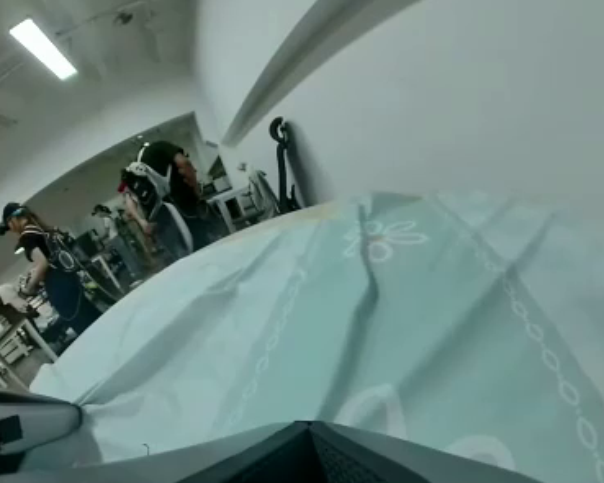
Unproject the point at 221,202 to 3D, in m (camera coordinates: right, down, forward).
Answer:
(-0.937, -0.476, 2.934)

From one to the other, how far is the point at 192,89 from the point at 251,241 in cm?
390.5

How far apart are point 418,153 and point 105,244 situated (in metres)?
5.153

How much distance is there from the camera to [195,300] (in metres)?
0.366

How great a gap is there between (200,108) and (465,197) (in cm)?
400.6

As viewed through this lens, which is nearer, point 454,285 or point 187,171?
point 454,285

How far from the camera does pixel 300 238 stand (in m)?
0.478

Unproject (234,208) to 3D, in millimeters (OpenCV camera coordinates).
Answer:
(-1052, -530, 3956)

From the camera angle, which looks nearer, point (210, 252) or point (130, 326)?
point (130, 326)

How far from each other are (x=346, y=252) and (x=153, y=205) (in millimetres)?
1737

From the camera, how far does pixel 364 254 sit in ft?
1.084

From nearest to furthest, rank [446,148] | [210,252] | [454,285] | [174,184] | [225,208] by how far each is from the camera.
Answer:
[454,285] < [210,252] < [446,148] < [174,184] < [225,208]

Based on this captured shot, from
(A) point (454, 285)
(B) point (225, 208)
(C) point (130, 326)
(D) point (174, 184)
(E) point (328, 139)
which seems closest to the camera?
(A) point (454, 285)

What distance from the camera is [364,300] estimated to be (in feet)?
0.785

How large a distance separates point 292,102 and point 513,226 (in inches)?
64.07

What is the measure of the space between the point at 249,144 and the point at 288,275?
2.720m

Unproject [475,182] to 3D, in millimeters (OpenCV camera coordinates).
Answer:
(555, -215, 719)

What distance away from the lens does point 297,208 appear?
6.117ft

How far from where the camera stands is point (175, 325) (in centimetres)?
31.9

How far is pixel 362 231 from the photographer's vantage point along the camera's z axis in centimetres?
40.7

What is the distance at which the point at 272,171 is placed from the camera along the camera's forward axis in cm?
241.6

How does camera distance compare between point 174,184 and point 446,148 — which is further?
point 174,184

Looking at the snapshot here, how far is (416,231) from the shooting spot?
0.349 meters
